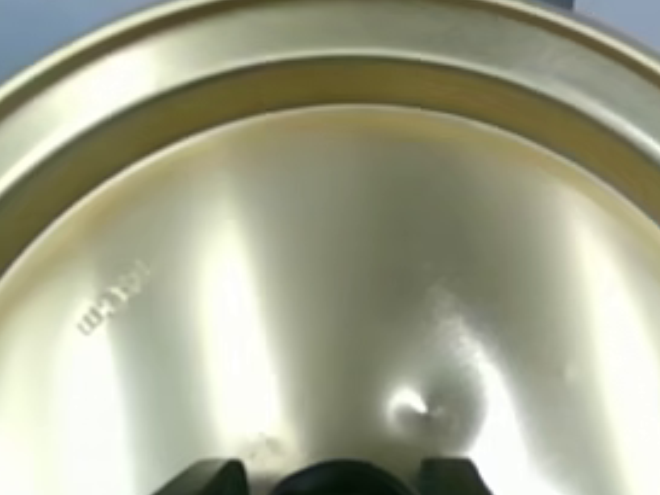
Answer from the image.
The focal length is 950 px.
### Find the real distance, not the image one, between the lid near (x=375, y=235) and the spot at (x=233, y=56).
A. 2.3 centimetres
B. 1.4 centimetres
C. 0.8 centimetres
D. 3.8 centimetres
D.

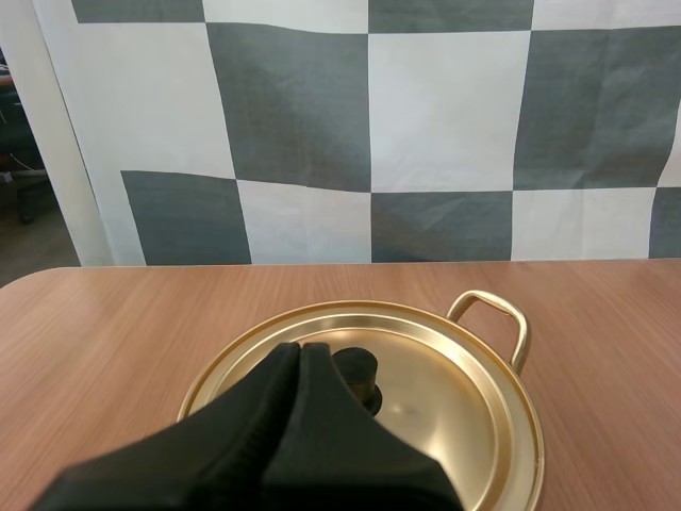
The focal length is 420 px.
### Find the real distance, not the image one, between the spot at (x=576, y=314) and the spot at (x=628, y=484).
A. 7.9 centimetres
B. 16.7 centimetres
B.

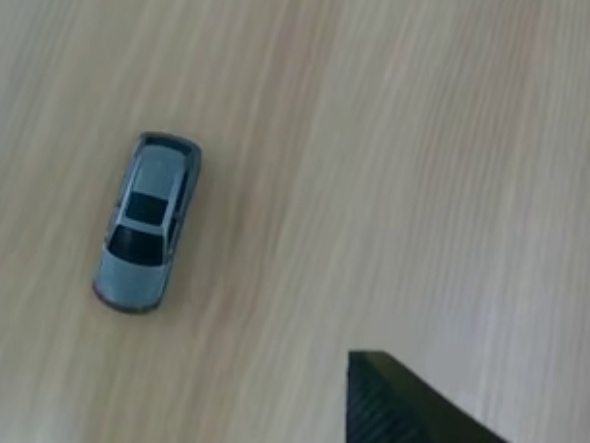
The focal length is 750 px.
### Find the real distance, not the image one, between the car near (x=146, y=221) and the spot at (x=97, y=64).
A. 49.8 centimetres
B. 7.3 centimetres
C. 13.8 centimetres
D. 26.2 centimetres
B.

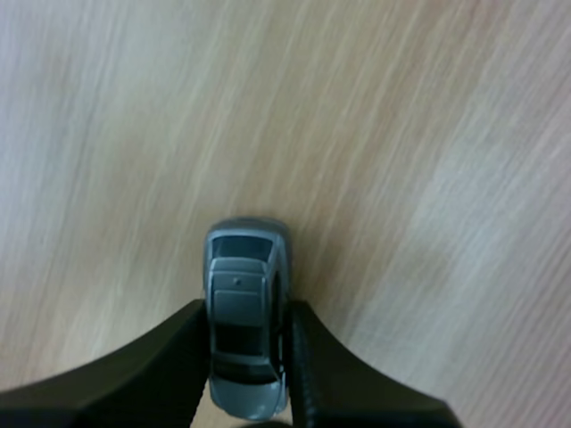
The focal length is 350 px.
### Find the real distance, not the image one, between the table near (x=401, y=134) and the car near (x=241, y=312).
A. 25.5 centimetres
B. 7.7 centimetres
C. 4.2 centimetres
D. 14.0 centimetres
B.

